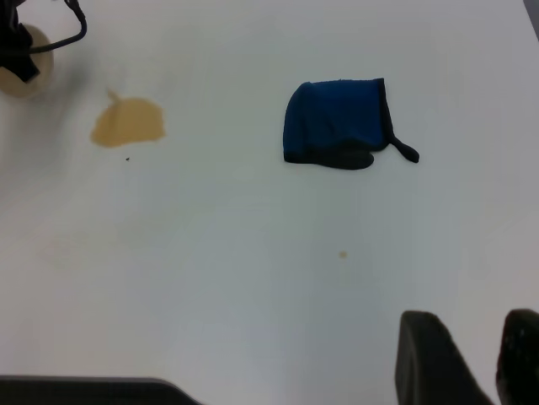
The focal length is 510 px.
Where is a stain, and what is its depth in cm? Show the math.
Position in the image: (131, 120)
Opposite edges: (99, 116), (164, 132)
Apparent size = √((164 − 99)² + (132 − 116)²) = 67 px
Actual size ≈ 8.3 cm
Distance from the camera = focal length × actual size / apparent size = 510 × 8.3 / 67 = 63.2 cm
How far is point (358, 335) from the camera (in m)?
0.472
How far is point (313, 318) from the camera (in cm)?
48.2
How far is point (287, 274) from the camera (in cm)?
50.6
